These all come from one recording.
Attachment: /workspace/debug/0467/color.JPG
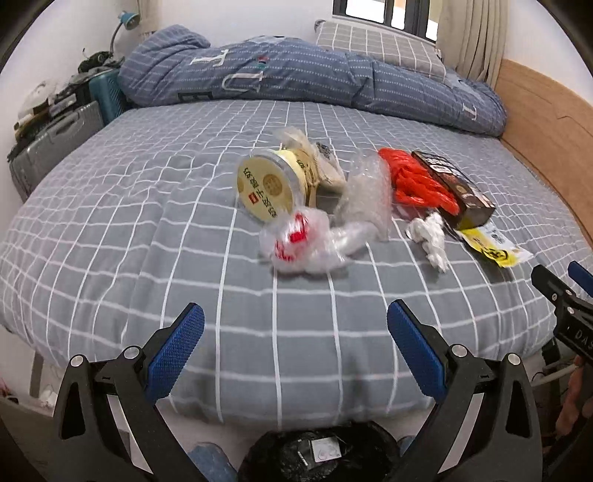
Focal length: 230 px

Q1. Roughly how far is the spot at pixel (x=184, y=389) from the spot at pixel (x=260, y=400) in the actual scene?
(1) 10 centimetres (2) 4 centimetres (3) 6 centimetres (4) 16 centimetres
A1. 3

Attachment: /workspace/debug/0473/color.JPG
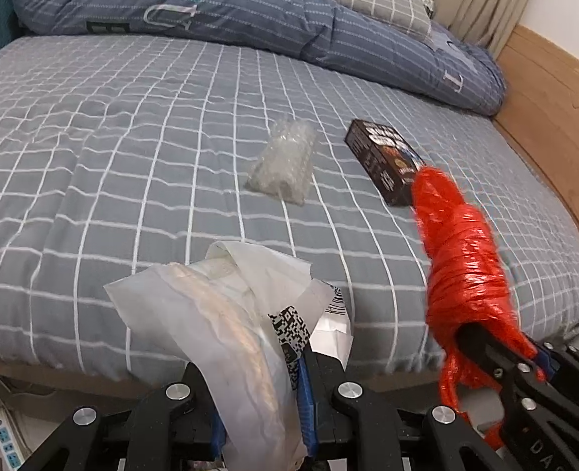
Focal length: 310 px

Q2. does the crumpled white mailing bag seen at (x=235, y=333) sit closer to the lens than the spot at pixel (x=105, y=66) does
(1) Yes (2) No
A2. 1

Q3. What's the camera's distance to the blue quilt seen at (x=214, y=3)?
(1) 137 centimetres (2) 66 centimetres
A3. 2

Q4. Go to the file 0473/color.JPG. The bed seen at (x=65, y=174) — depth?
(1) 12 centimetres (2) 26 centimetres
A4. 2

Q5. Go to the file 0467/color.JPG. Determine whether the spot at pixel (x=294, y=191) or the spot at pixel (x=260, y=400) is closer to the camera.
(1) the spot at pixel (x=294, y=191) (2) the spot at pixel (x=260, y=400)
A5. 2

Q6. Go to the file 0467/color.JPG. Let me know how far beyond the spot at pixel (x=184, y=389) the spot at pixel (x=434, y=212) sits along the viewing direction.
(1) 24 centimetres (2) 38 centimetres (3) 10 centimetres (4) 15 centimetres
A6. 3

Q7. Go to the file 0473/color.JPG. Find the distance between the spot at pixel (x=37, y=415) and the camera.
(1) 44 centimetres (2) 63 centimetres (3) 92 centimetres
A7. 1

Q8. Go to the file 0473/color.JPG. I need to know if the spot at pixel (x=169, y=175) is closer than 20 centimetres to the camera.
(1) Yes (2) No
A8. 2

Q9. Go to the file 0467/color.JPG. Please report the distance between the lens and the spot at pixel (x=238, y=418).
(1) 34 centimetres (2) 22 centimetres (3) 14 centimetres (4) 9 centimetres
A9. 3

